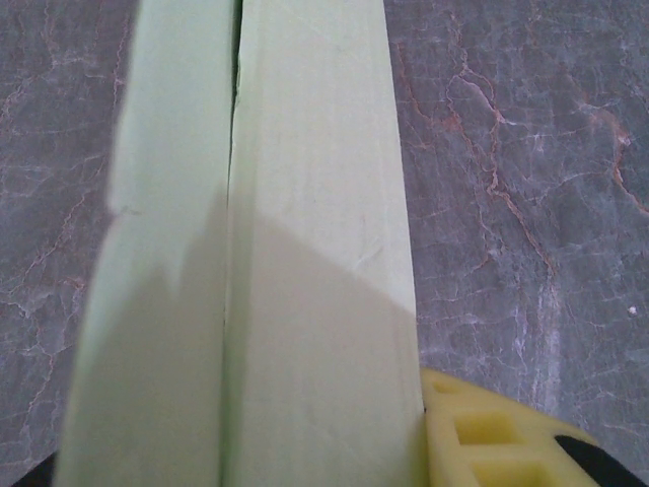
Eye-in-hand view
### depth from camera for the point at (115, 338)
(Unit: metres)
0.060m

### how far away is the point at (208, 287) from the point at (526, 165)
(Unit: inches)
7.7in

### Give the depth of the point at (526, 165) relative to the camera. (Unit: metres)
0.208m

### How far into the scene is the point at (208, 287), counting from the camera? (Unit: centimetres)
6.7cm

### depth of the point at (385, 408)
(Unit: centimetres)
6.4cm

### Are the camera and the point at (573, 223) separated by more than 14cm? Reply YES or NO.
YES

